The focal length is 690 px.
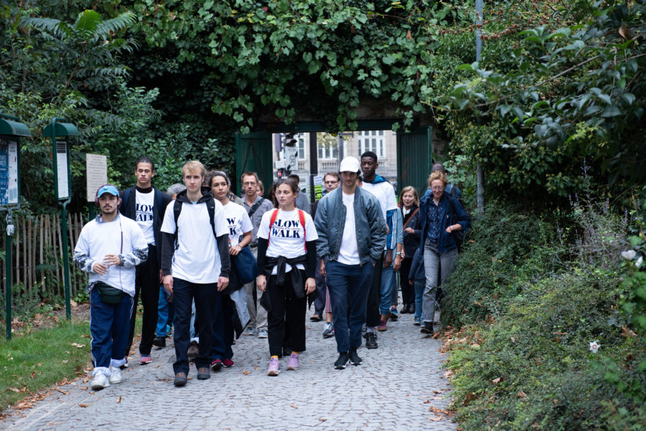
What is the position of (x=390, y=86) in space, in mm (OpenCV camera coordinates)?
(1415, -2723, 14531)

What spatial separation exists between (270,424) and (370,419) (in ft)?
2.54

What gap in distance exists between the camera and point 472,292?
27.0 feet

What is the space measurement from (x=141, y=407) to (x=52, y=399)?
1.12 m

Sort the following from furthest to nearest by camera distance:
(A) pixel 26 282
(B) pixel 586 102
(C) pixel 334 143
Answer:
(C) pixel 334 143, (A) pixel 26 282, (B) pixel 586 102

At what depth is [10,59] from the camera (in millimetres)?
11859

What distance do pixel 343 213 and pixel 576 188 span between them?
3284mm

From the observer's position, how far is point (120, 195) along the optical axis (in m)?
7.75

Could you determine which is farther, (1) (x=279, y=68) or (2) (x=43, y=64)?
(1) (x=279, y=68)

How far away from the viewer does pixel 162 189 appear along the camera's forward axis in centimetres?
1334

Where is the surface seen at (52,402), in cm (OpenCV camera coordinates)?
(-248, 172, 631)

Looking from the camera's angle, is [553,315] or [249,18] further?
[249,18]

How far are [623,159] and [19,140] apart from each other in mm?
7514

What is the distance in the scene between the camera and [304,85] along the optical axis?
1495 centimetres

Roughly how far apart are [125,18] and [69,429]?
9629 mm

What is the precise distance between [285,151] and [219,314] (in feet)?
66.0

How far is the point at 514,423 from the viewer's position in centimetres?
452

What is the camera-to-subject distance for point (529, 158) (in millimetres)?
8750

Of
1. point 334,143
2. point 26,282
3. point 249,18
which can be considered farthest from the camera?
point 334,143

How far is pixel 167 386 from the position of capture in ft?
21.8

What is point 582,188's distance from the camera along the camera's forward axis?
850 cm

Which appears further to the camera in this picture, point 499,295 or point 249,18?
point 249,18

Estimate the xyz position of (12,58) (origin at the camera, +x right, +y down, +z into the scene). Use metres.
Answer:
(-5.30, -2.68, 11.77)
